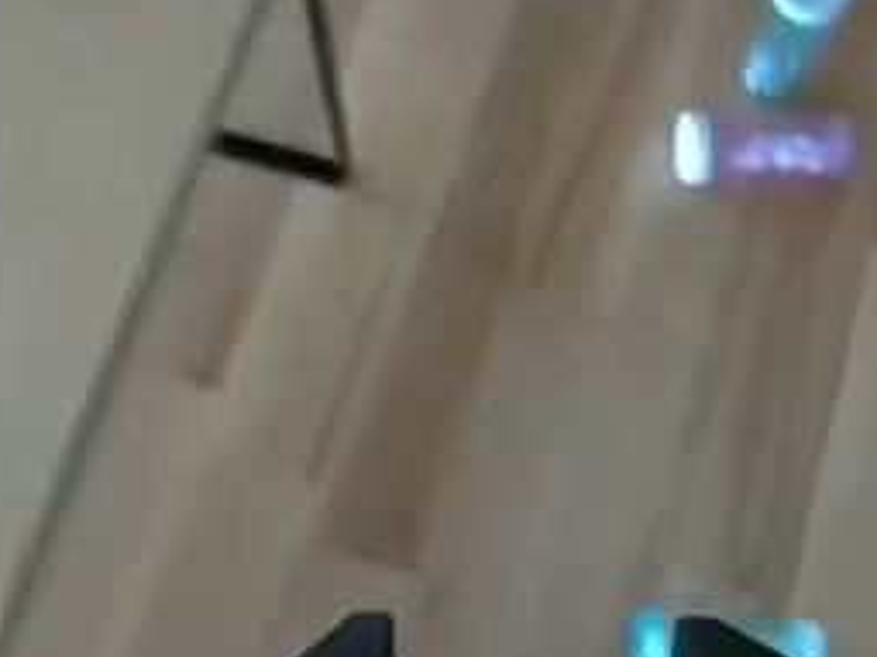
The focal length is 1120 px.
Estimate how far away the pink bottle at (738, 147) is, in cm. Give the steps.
Real size ≈ 7.2 cm
Opposite edges: (675, 147), (854, 147)
Size in the image = 854 - 675 = 179 px
Distance = focal length * real size / size in the image = 1120 * 7.2 / 179 = 45.1 cm
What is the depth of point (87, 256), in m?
0.278
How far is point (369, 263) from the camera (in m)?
0.437
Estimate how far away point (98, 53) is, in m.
0.292
